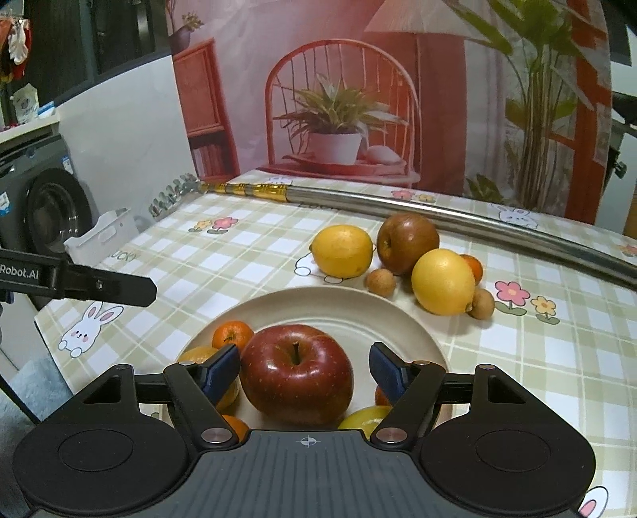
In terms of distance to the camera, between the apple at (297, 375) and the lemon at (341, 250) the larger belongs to the lemon.
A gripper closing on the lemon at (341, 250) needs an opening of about 6.3 centimetres.
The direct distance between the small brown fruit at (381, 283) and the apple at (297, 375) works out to 16.8 centimetres.
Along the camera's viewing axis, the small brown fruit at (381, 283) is 27.4 centimetres out.
